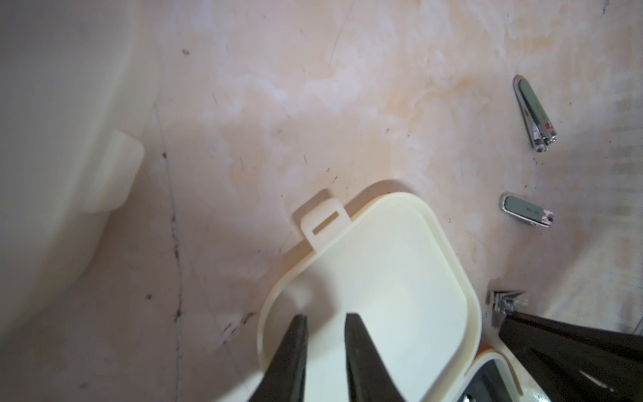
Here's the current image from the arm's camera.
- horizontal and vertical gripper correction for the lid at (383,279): Right 1in and up 0in.
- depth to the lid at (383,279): 4in.
